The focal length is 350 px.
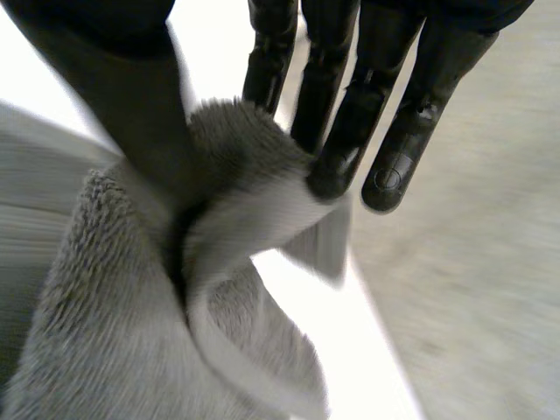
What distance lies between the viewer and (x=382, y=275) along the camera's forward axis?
27.28 inches

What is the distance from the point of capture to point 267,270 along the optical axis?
0.428 m

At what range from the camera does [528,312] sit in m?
0.557

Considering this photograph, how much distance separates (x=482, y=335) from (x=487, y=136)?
35.4 cm

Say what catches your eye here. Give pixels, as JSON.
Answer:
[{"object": "towel", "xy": [122, 341]}]

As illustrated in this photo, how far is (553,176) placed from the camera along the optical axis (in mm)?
567

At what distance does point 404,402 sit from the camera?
58.6 centimetres

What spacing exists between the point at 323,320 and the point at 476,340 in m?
0.304

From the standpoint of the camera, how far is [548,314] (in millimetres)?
544

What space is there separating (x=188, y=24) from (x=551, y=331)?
82.3 cm

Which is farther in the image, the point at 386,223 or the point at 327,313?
the point at 386,223

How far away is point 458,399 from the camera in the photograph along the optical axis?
23.22 inches

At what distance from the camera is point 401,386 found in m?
0.607

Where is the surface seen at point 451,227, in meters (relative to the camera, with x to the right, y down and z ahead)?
(0.325, 0.037, 0.638)

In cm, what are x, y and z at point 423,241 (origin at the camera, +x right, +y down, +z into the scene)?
(28.1, 6.7, 66.1)

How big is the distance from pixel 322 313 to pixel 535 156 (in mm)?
456
